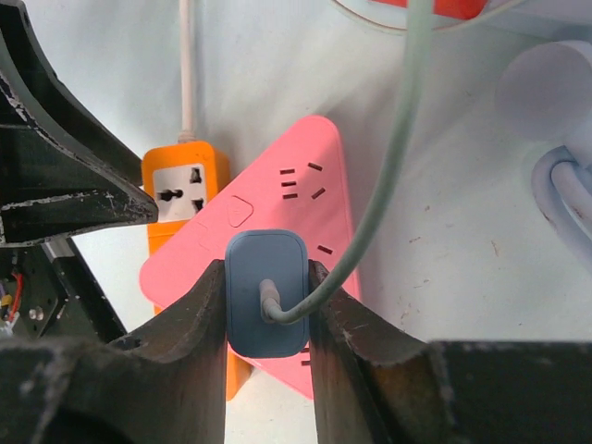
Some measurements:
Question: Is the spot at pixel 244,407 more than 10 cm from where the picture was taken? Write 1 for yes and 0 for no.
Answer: 1

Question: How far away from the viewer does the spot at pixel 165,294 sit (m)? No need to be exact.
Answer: 0.21 m

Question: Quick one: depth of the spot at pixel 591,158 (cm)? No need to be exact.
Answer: 15 cm

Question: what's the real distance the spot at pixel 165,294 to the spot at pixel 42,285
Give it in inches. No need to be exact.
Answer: 9 in

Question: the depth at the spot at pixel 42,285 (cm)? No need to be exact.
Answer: 37 cm

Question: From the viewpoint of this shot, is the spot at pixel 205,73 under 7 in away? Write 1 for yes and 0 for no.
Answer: 0

